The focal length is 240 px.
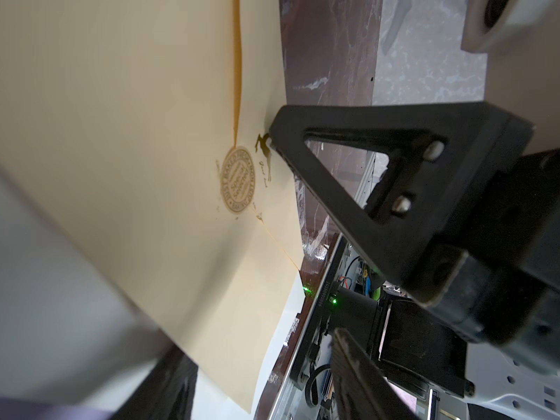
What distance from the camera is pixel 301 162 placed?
10.8cm

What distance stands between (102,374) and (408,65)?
1.580 feet

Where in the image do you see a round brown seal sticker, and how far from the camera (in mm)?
[238,180], 103 mm

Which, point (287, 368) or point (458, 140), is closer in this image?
point (458, 140)

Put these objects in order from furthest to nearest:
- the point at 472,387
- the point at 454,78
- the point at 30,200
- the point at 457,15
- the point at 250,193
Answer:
the point at 454,78 → the point at 457,15 → the point at 472,387 → the point at 250,193 → the point at 30,200

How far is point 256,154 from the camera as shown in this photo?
111 millimetres

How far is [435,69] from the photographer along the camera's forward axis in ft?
1.227

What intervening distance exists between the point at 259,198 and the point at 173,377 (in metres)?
0.078

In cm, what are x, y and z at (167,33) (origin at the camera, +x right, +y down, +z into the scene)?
(-3.0, -4.4, 6.1)

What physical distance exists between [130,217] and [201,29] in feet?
0.185

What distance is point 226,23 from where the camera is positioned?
7.8 cm

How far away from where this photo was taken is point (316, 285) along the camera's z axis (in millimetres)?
289

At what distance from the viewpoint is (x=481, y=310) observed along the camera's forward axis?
73mm

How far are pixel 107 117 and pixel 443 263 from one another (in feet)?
0.340

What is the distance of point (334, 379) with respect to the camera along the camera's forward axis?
9.2 cm

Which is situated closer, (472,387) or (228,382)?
(228,382)

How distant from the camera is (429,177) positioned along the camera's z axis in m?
0.093

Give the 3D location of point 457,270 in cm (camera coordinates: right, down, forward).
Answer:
(5.2, 1.7, 7.3)
